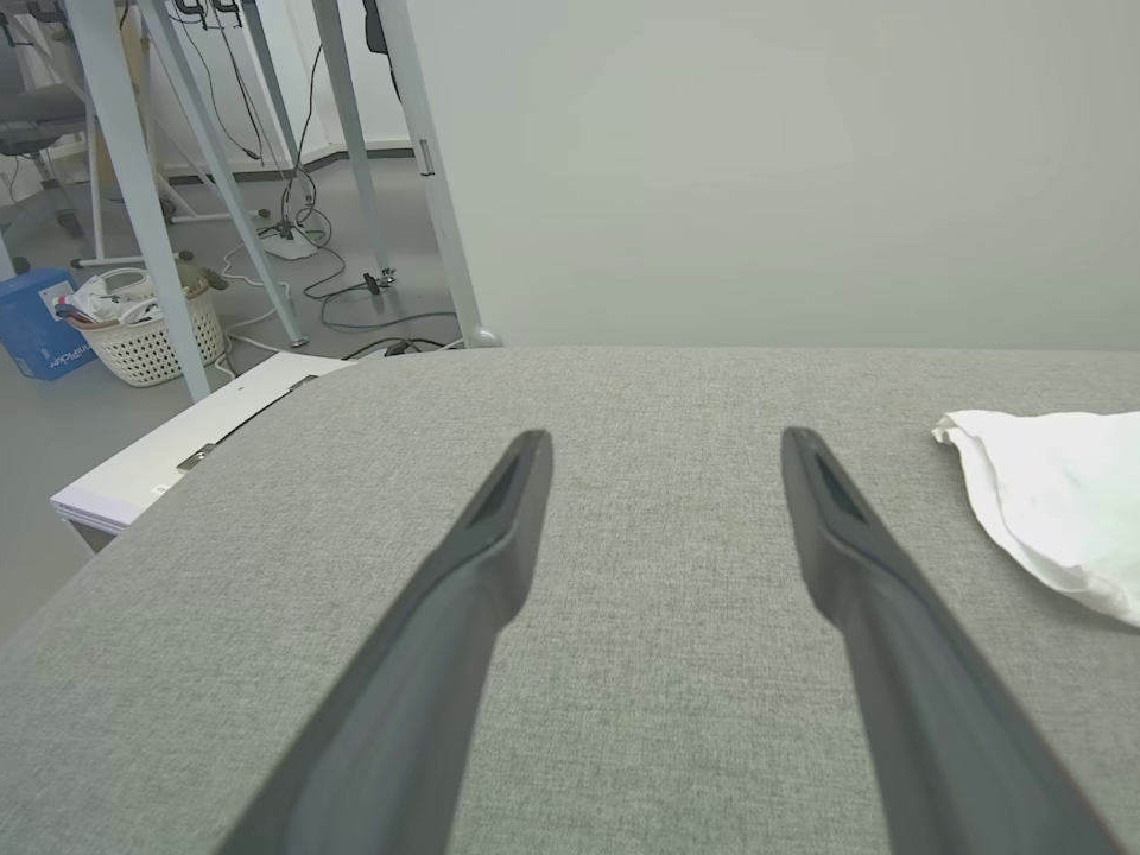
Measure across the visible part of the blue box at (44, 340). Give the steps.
Real span ≈ 22.3 cm
Edges: (18, 274), (59, 378)
Span in pixels = √((59 - 18)² + (378 - 274)²) = 112 px
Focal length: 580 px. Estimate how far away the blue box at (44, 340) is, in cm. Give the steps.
Distance from the camera = focal length · real span / span in pixels = 580 · 22.3 / 112 = 115.5 cm
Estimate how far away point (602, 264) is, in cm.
61.3
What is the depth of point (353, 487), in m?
0.288
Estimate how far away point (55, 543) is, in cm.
79.7
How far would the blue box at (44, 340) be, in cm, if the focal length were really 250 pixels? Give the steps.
Distance from the camera = focal length · real span / span in pixels = 250 · 22.3 / 112 = 49.8 cm
